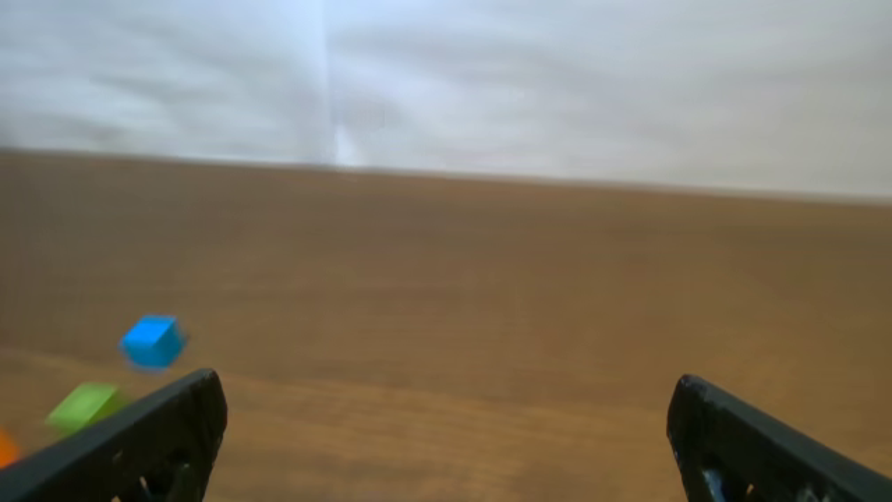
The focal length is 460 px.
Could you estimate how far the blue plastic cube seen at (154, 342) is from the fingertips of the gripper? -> 31.1 cm
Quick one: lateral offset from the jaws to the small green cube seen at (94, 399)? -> left by 22.2 cm
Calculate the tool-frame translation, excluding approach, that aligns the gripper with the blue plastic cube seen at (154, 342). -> left by 21.3 cm, down by 13.6 cm
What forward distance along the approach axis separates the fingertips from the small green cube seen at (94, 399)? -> 13.0 cm
